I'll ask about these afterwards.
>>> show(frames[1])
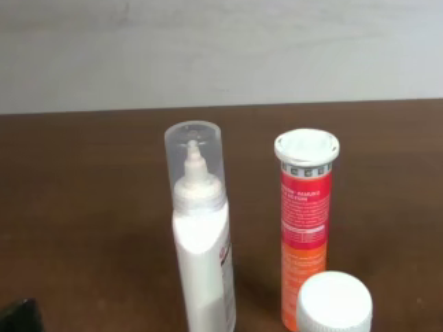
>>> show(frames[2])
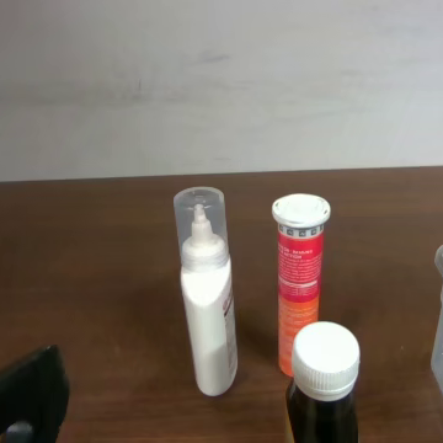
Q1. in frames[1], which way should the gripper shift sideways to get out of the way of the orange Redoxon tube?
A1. Left

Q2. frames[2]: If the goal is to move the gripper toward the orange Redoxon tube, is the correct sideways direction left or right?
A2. Right

